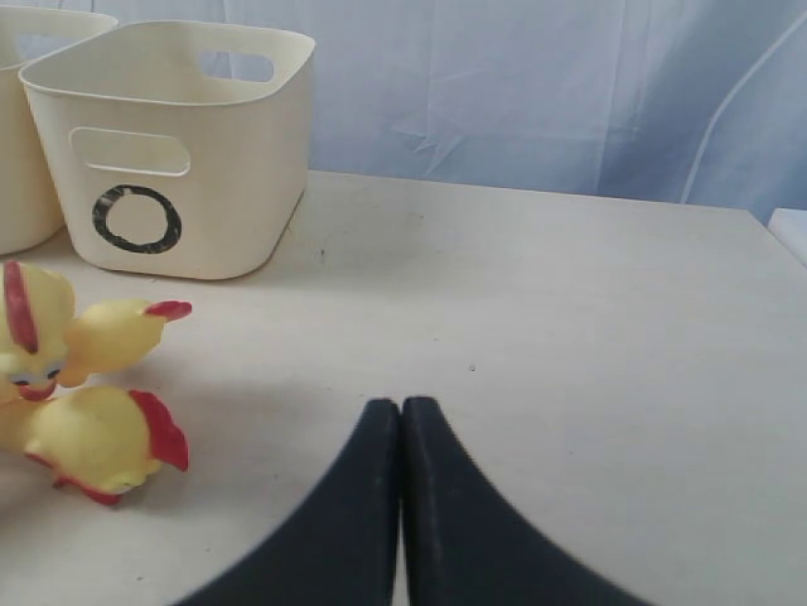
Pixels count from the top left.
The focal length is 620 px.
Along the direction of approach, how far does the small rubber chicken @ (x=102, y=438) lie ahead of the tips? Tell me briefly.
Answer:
15.0 centimetres or so.
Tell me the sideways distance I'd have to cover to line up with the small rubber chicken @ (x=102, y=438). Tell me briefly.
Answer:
Roughly 13.8 centimetres to the left.
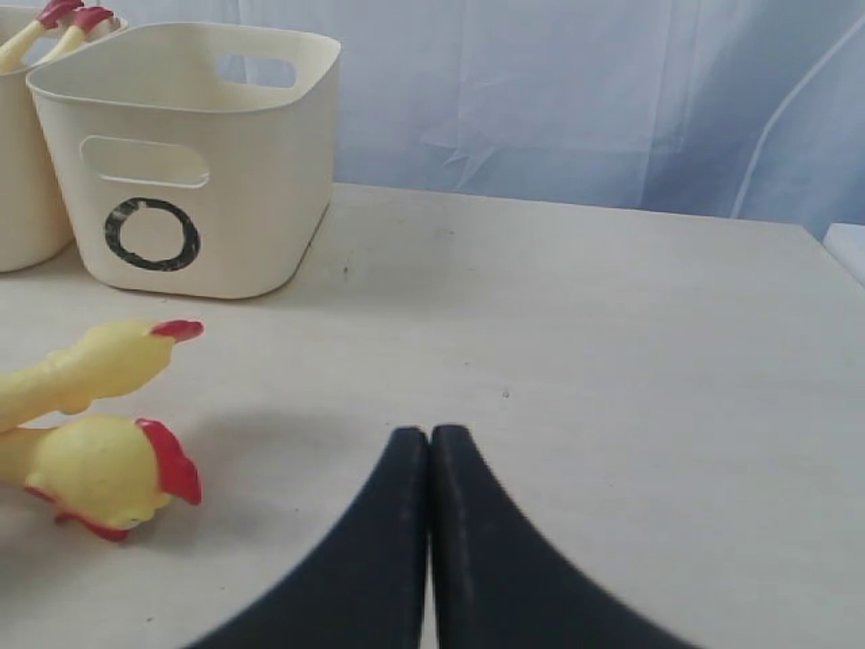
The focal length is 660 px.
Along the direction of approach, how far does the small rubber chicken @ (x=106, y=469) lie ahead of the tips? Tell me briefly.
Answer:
15.0 centimetres or so.
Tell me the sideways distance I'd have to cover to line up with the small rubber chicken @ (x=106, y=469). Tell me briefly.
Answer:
Roughly 14.0 centimetres to the left.
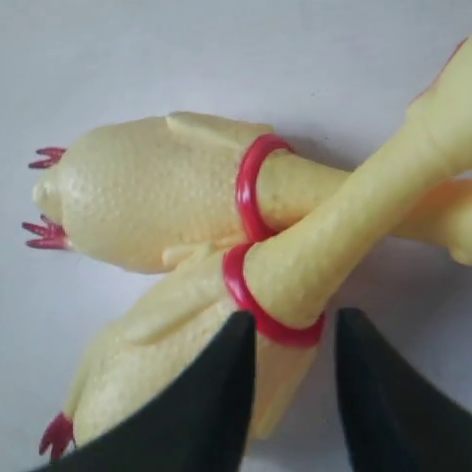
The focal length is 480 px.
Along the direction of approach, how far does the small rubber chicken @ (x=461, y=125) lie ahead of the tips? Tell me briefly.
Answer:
5.4 centimetres or so.
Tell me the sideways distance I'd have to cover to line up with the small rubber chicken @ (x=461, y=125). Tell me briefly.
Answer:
Roughly 5.4 centimetres to the right.
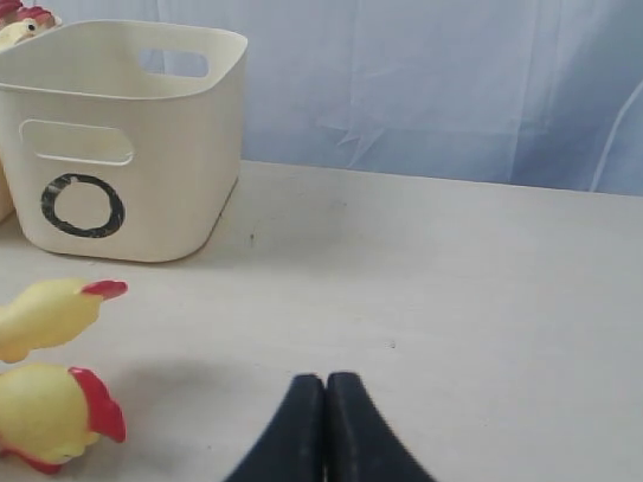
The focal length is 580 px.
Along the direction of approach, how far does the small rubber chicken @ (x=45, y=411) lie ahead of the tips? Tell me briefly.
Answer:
15.1 centimetres or so.
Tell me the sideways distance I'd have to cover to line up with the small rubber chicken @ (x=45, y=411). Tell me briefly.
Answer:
Roughly 13.9 centimetres to the left.
